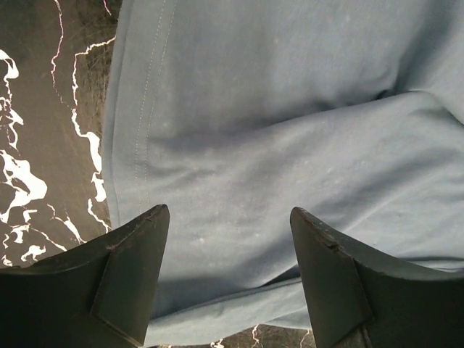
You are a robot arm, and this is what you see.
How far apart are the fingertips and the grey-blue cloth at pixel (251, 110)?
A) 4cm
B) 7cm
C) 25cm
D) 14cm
B
